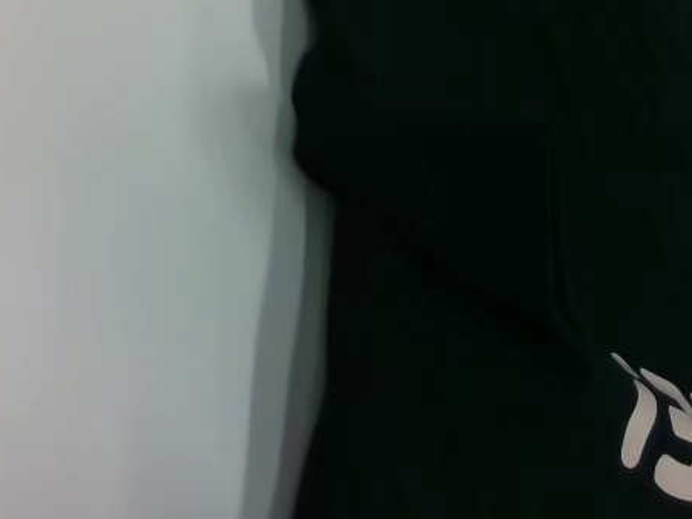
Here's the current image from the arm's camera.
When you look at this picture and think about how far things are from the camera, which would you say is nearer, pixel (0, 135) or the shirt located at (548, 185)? pixel (0, 135)
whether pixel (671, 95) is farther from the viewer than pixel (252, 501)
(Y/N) Y
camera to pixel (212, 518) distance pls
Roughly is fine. 20 cm
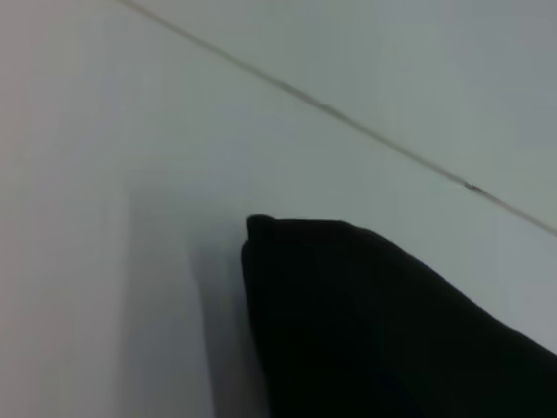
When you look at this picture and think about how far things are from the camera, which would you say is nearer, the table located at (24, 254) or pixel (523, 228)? the table located at (24, 254)
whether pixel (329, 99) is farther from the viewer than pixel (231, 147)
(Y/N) Y
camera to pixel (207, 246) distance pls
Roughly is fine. 25 cm
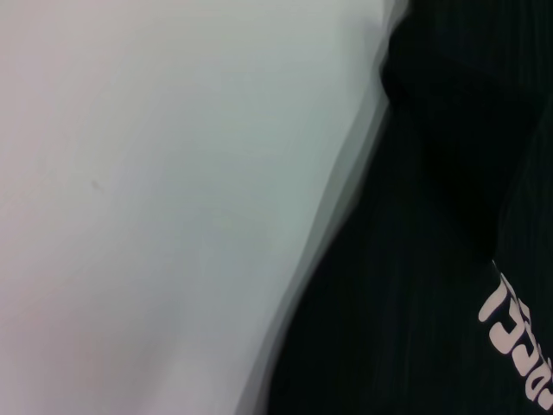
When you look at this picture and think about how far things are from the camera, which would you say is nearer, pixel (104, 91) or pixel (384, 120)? pixel (104, 91)
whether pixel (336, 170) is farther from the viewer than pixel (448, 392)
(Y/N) N
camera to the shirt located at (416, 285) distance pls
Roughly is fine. 25 cm
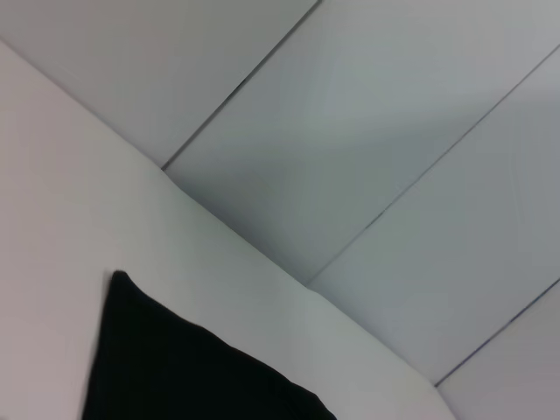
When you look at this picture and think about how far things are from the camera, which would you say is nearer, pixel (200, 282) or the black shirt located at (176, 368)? the black shirt located at (176, 368)
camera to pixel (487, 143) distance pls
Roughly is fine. 92 cm
